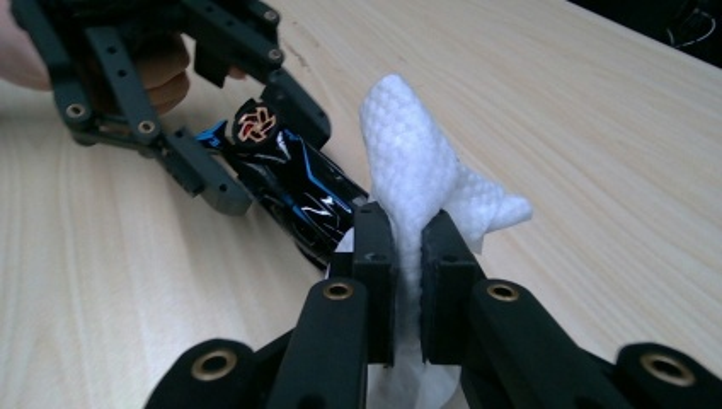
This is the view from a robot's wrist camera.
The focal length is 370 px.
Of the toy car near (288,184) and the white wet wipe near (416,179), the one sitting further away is the toy car.
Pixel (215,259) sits 19 cm from the camera.
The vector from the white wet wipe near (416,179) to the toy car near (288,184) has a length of 7 cm.
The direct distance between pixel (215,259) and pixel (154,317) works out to 4 cm.
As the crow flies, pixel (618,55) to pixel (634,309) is 28 cm.
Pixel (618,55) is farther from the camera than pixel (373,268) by 27 cm.
